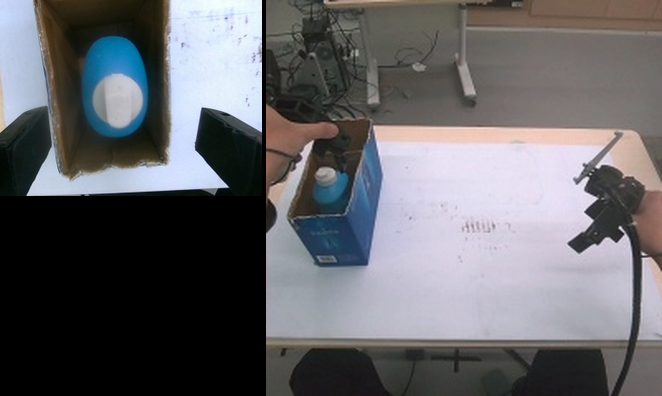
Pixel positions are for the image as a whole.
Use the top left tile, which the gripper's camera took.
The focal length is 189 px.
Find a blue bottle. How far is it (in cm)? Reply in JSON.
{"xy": [113, 86], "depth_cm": 11.8}
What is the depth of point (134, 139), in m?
0.207
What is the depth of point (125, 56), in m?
0.147
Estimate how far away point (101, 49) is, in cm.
15.1
